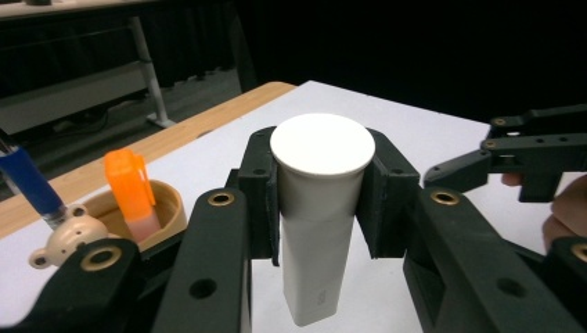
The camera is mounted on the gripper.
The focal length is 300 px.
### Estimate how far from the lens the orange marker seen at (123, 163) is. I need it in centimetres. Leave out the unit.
16.3

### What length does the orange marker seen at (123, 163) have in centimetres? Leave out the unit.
5.6

